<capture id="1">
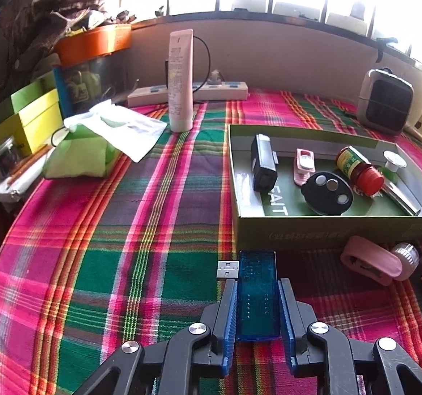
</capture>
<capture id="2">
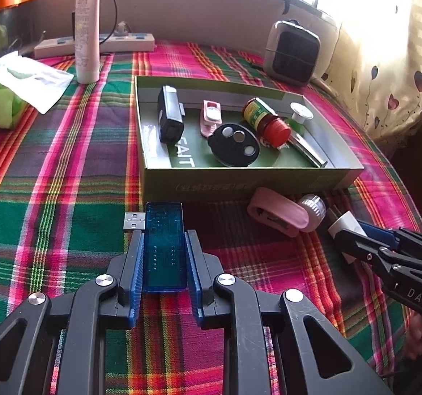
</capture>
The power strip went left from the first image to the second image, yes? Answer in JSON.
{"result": "yes"}
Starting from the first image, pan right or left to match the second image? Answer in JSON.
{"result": "right"}
